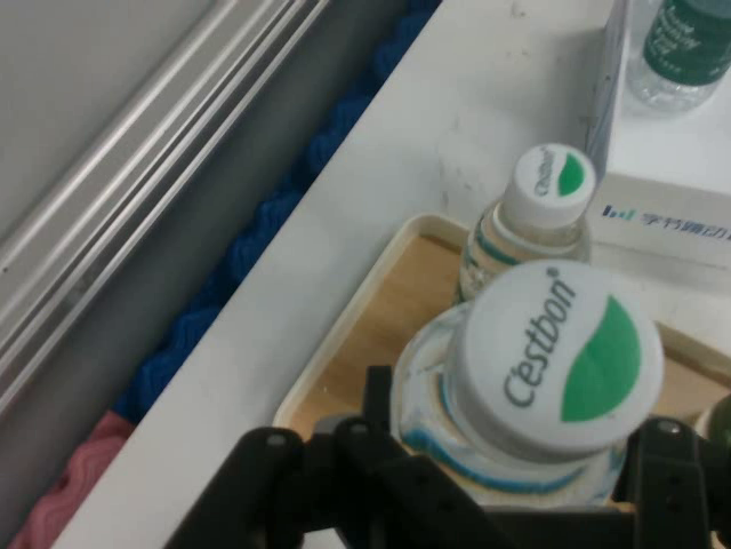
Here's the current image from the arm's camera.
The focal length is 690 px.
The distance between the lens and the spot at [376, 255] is 47.7 centimeters.
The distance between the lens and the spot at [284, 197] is 74.0 centimeters.
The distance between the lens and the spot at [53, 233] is 53.6 centimeters.
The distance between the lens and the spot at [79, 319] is 55.3 centimeters.
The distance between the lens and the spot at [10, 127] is 50.7 centimeters.
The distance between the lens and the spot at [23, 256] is 52.7 centimeters.
